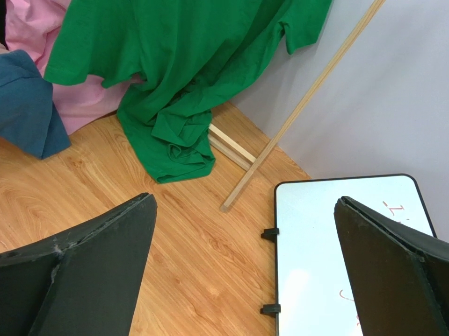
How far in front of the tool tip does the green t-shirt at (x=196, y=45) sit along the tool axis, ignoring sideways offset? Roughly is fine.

16 inches

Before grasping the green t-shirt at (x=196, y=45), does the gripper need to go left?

yes

